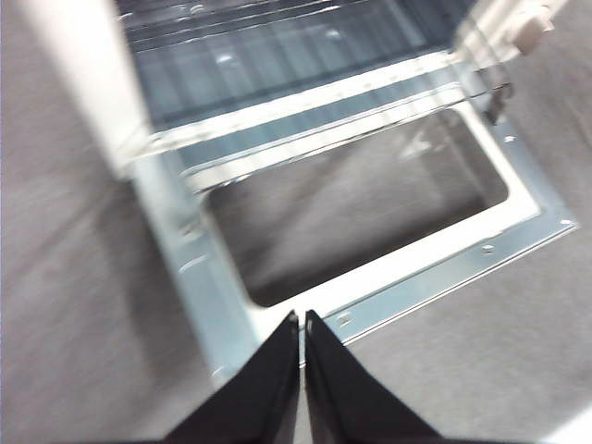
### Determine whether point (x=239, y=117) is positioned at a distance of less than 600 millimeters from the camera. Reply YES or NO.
YES

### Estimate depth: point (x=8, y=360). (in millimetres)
262 millimeters

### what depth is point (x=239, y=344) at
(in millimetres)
250 millimeters

